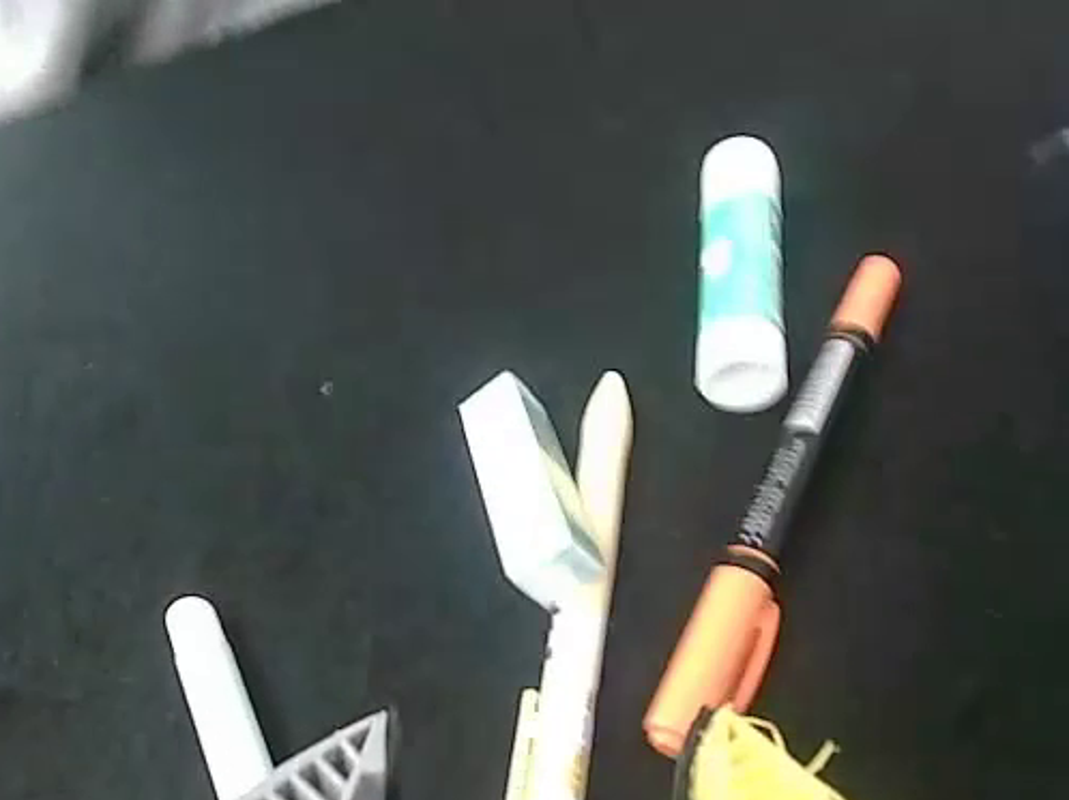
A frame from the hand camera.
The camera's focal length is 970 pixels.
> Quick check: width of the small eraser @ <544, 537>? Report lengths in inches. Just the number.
0.9
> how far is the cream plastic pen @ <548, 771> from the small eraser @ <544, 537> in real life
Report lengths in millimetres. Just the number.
50
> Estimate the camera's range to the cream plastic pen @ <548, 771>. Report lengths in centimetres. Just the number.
19.3
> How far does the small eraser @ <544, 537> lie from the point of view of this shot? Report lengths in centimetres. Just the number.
21.3
